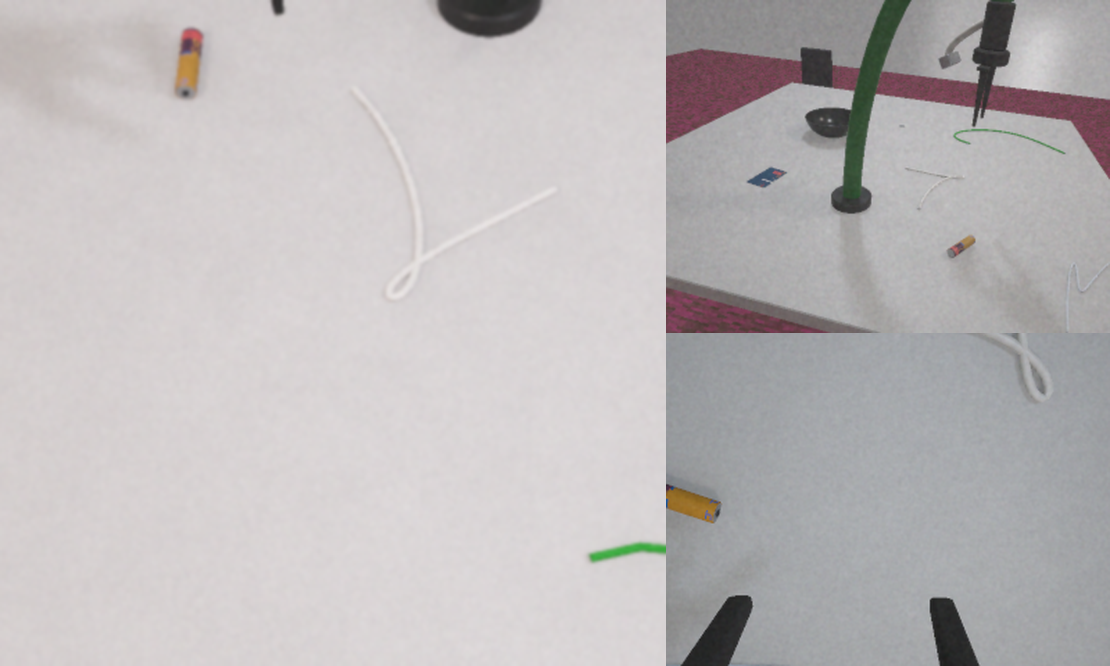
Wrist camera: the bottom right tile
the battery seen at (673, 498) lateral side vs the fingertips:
left
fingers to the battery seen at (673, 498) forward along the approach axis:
186 millimeters
